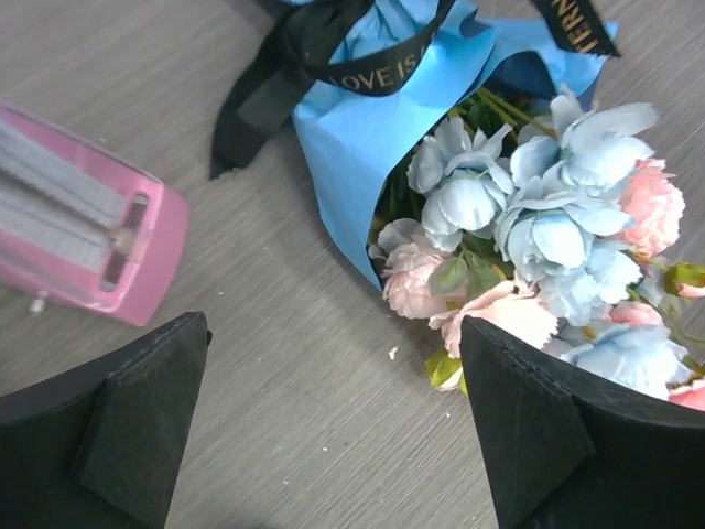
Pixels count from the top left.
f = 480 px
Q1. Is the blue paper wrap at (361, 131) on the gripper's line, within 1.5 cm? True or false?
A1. false

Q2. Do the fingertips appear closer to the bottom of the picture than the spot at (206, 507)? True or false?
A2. false

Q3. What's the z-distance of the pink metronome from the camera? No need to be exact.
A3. ~16 cm

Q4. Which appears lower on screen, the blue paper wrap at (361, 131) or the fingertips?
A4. the fingertips

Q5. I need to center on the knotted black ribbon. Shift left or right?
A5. left

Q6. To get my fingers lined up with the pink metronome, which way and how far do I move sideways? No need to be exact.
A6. left 11 cm

